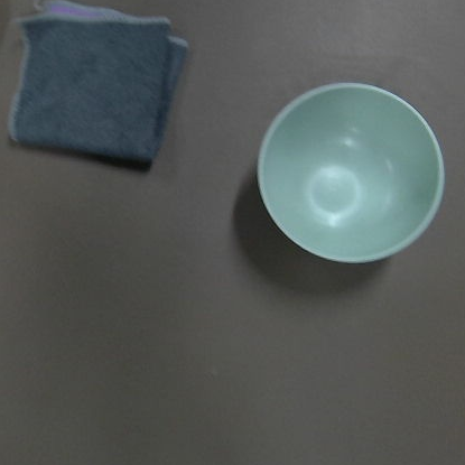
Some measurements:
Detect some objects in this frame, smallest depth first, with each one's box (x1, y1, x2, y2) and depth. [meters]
- light green bowl: [258, 83, 444, 262], 0.423 m
- gray cloth: [9, 0, 187, 162], 0.433 m

